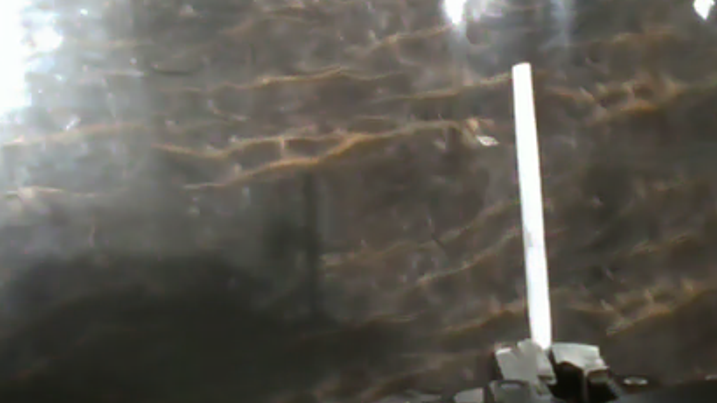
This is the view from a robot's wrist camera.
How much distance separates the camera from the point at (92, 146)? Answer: 0.409 m, roughly.
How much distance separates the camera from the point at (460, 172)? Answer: 0.498 m, roughly.
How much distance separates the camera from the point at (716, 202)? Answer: 0.592 m, roughly.
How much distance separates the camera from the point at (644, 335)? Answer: 0.571 m, roughly.
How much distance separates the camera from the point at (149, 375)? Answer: 0.430 m, roughly.
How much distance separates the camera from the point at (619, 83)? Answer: 0.546 m, roughly.
